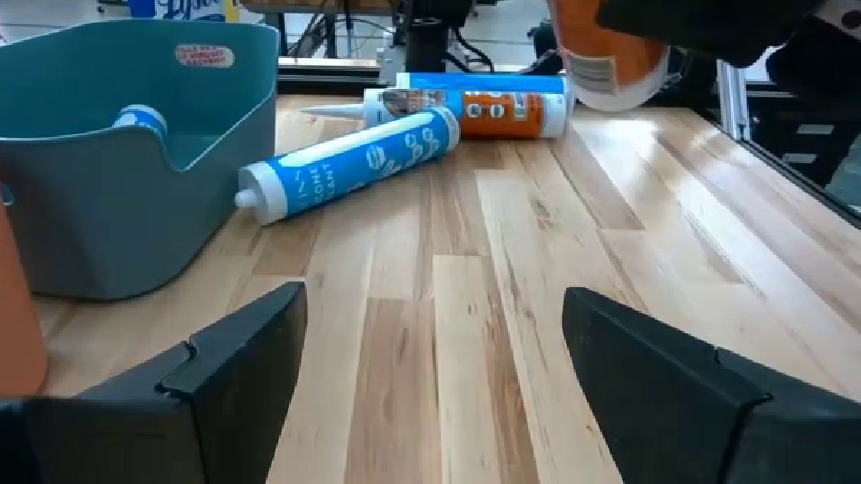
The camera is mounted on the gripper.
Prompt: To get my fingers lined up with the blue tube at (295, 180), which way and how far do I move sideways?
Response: 3.7 inches left

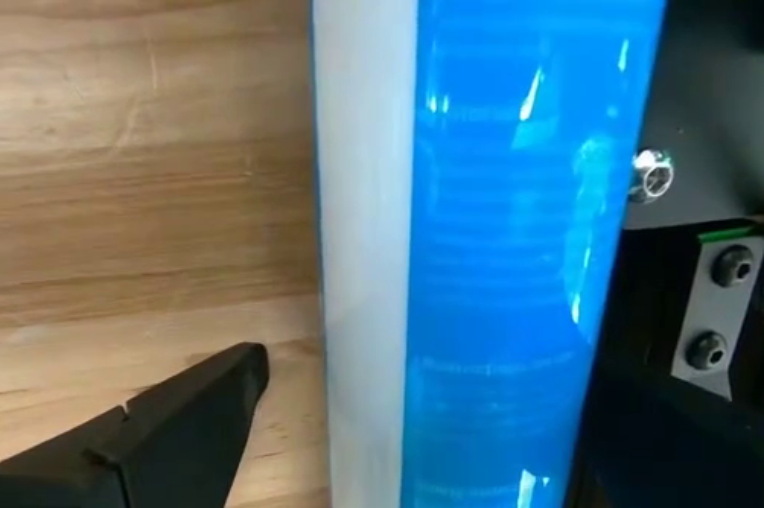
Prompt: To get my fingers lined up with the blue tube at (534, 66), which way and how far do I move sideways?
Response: 0.3 inches right

